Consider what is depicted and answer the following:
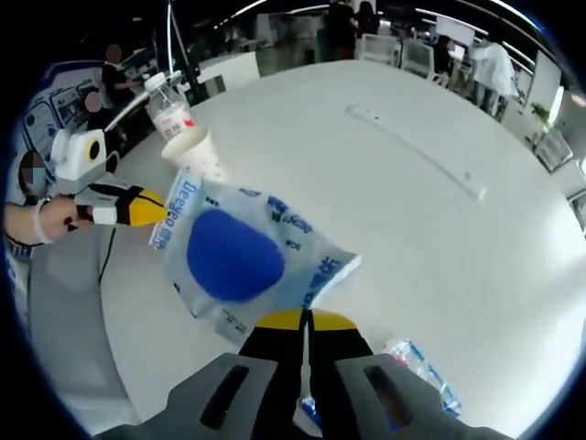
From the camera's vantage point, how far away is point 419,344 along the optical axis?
0.414 feet

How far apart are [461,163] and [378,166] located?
0.560 feet

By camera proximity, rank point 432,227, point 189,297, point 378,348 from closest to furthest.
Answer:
point 378,348
point 189,297
point 432,227

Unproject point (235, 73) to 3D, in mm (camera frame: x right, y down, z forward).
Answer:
(-662, -1481, 1413)

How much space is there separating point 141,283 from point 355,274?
0.264m

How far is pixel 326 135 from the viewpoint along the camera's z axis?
0.956 ft

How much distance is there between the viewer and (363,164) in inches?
9.73

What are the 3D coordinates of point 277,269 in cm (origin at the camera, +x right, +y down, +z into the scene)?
(-2.0, 3.7, 15.4)

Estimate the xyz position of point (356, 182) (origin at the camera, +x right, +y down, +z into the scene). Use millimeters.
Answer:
(67, -50, 230)

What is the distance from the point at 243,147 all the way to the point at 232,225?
0.179 m

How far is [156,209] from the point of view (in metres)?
0.167

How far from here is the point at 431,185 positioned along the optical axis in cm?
21.9

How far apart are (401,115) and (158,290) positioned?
1.670ft

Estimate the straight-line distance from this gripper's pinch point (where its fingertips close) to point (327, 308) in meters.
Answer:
0.037

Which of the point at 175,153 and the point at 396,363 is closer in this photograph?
the point at 396,363

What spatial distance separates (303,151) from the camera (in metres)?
0.271

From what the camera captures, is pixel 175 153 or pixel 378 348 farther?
pixel 175 153

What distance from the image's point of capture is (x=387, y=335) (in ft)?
0.450

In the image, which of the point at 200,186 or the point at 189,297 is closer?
the point at 189,297

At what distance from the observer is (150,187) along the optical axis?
281 millimetres

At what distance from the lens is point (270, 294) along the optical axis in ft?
0.475

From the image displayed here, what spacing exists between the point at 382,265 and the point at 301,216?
0.323 ft

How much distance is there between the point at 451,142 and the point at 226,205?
0.405 metres

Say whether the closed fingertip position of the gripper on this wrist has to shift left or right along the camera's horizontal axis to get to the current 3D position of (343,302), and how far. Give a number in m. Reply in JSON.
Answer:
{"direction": "right", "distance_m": 0.025}

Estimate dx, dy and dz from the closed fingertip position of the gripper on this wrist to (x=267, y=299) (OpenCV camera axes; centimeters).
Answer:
(-3.9, 0.5, 1.5)

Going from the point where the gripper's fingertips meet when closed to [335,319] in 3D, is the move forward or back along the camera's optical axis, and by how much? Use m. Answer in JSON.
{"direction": "back", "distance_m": 0.035}

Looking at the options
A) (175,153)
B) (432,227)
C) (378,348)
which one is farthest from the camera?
(175,153)
